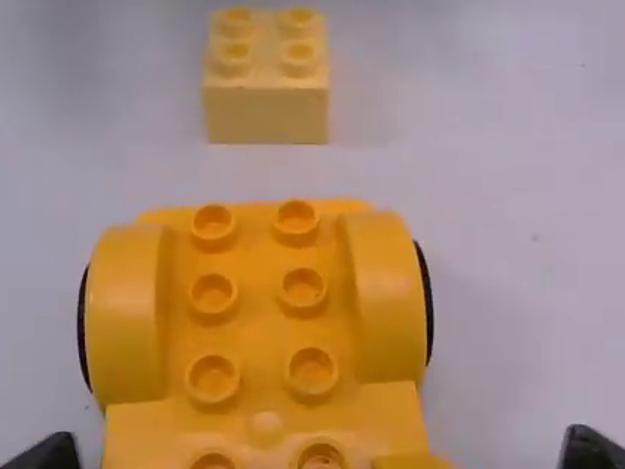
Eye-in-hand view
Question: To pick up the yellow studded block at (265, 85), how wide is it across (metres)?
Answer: 0.03 m

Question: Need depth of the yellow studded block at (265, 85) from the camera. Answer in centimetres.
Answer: 15 cm

